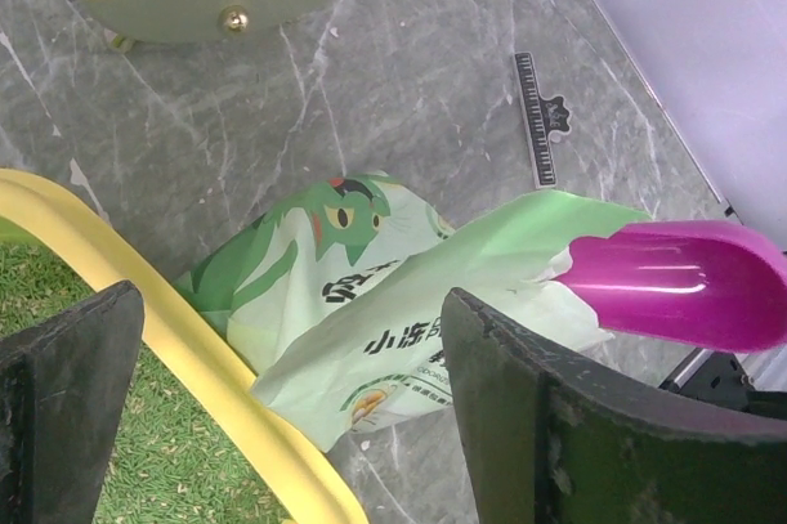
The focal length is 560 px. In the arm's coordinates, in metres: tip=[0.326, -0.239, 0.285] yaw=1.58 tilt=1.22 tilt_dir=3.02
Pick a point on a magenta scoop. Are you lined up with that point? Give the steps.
Magenta scoop: pixel (691, 282)
Spot straight below the gripper: (202, 345)
Error right in the picture ≈ 0.202 m
Error up in the picture ≈ 0.025 m
Picture right, in the arm's axes = (cos(yaw), sin(yaw)) = (cos(1.58), sin(1.58)) = (-0.009, 1.000)
Picture up, in the arm's axes = (-sin(yaw), cos(yaw)) = (-1.000, -0.009)
Move = error right × picture right + error up × picture up = 0.202 × (-0.009, 1.000) + 0.025 × (-1.000, -0.009) = (-0.027, 0.202) m
Target = tip + move = (0.326, -0.239) + (-0.027, 0.202) = (0.299, -0.037) m
Length of the move = √((-0.027)² + 0.202²) = 0.204 m
Lined up (within 0.02 m)? 0.204 ≥ 0.02, so no
